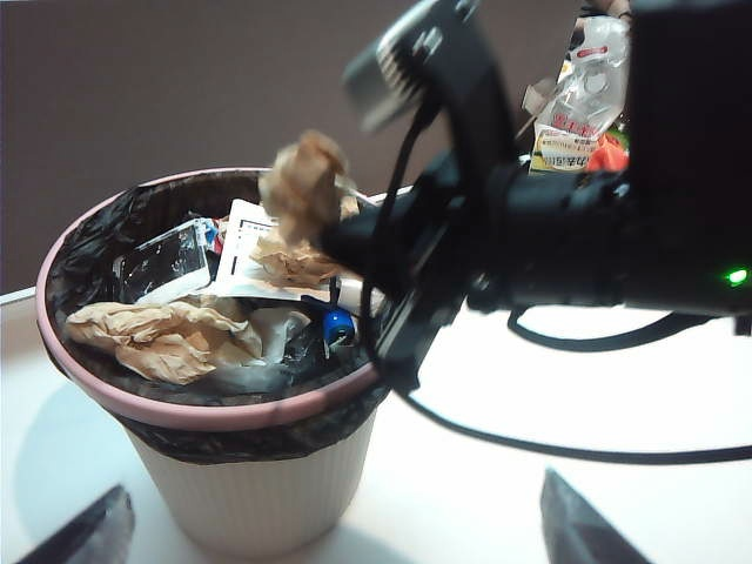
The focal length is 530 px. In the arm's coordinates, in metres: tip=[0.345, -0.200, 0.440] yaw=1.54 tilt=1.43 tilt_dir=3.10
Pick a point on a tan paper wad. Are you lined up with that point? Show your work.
Tan paper wad: pixel (306, 183)
Spot straight below the gripper: below the image
Error right in the image ~ -0.029 m
Error up in the image ~ 0.179 m
Image right, in the arm's axes = (cos(yaw), sin(yaw)) = (cos(1.54), sin(1.54)) = (0.031, 1.000)
Image up, in the arm's axes = (-sin(yaw), cos(yaw)) = (-1.000, 0.031)
Move = error right * image right + error up * image up = -0.029 * (0.031, 1.000) + 0.179 * (-1.000, 0.031) = (-0.180, -0.023) m
Target = tip + move = (0.345, -0.200) + (-0.180, -0.023) = (0.165, -0.223) m
Distance to move = sqrt((-0.180)**2 + (-0.023)**2) = 0.181 m
Lined up (within 0.02 m)? 0.181 >= 0.02, so no
